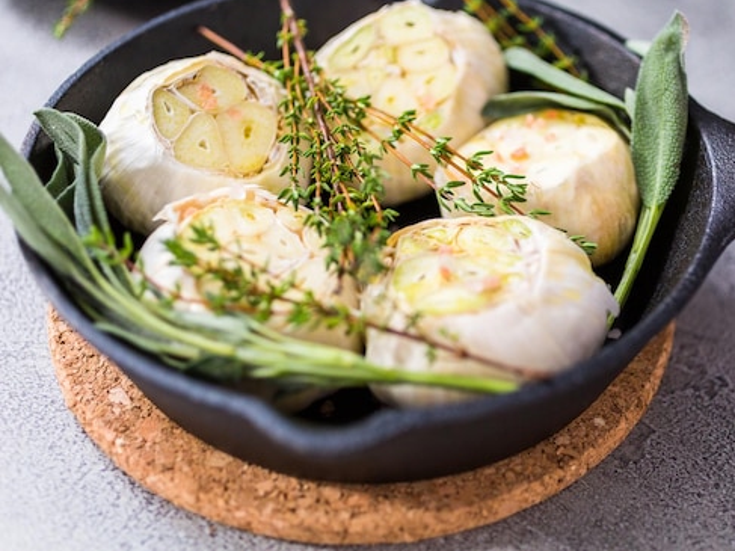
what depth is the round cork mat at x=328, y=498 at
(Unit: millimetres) 364 mm
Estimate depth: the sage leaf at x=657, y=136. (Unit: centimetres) 40.4 cm
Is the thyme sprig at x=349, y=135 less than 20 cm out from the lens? No
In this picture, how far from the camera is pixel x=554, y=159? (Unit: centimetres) 40.8 cm
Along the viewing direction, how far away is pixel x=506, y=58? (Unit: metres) 0.446 m
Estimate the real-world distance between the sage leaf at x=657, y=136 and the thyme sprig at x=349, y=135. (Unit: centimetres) 7.6 cm
